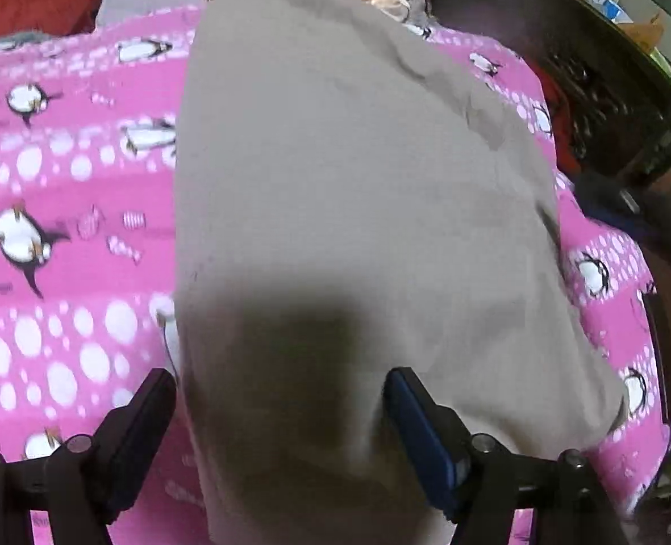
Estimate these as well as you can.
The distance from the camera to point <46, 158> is 14.5 centimeters.
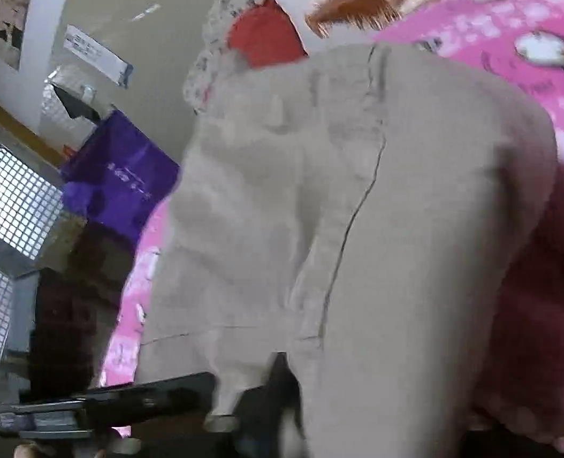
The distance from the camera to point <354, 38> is 52.9 centimeters.
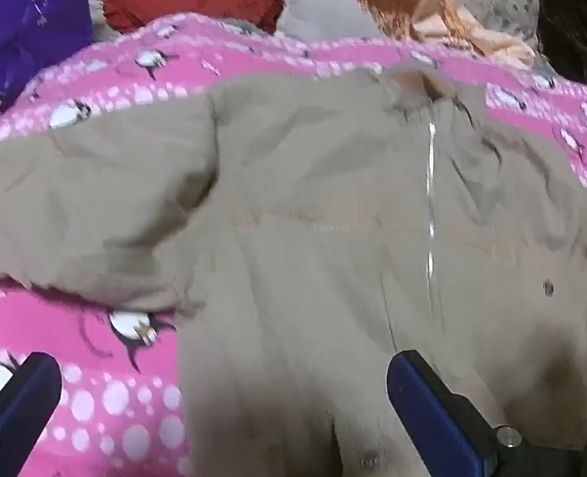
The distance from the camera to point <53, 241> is 22.3 centimeters.
